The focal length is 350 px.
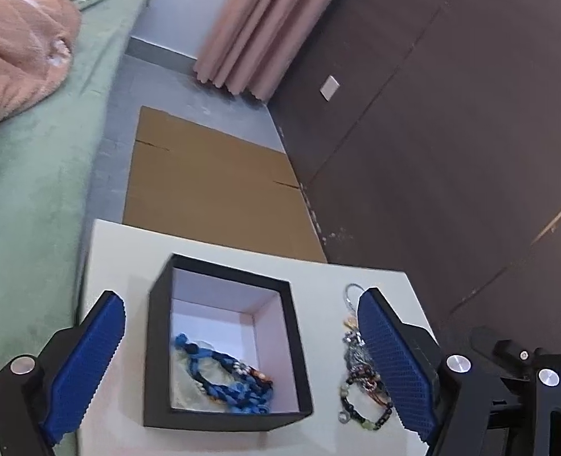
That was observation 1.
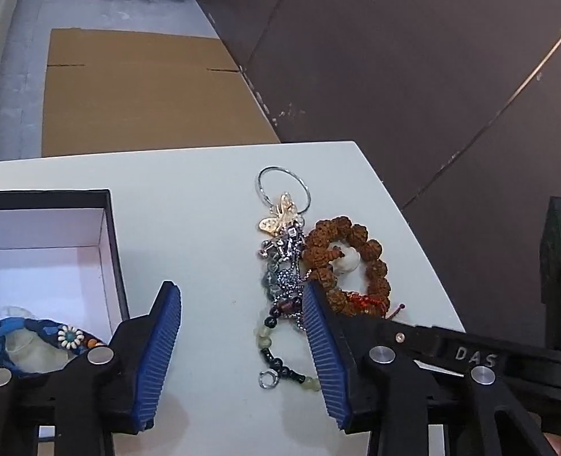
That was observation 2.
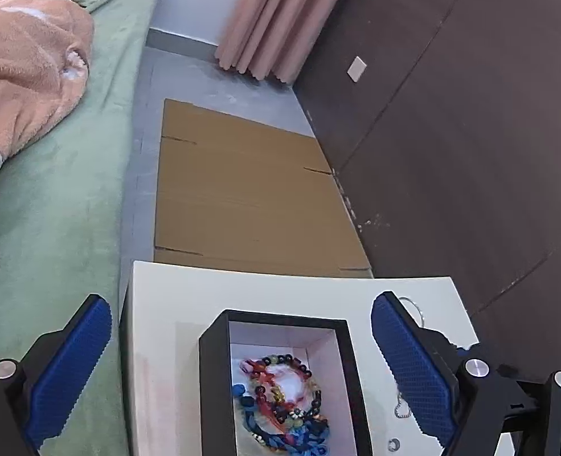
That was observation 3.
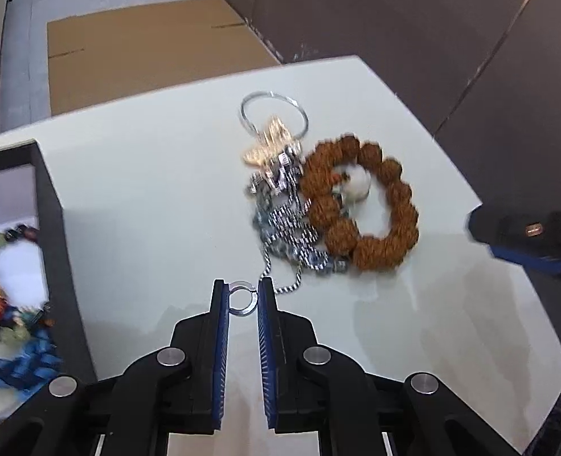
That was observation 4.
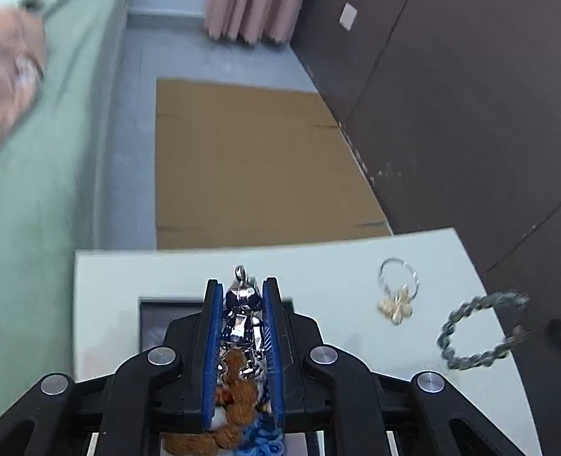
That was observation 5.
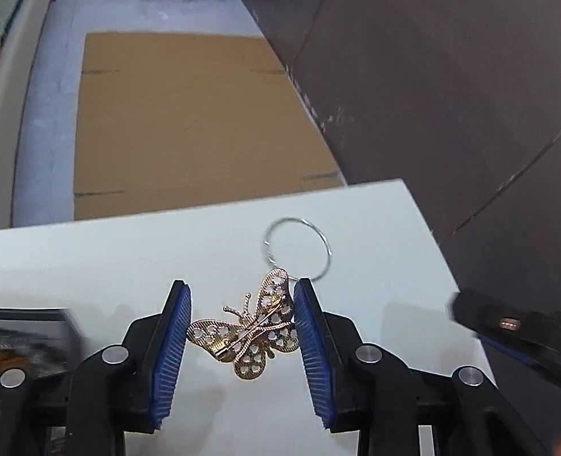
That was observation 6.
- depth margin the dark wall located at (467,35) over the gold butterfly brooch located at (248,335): 40.0 cm
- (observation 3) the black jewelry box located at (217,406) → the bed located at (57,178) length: 26.1 cm
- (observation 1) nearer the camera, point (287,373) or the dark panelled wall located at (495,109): point (287,373)
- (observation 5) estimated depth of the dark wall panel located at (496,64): 66.1 cm
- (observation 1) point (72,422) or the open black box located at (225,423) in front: point (72,422)
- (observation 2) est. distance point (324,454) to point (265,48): 115.2 cm
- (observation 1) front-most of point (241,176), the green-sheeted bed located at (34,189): the green-sheeted bed located at (34,189)
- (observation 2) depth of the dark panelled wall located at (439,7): 58.4 cm
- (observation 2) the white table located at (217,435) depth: 17.7 cm
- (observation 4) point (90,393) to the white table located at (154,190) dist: 15.1 cm
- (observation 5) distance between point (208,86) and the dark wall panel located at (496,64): 100.6 cm
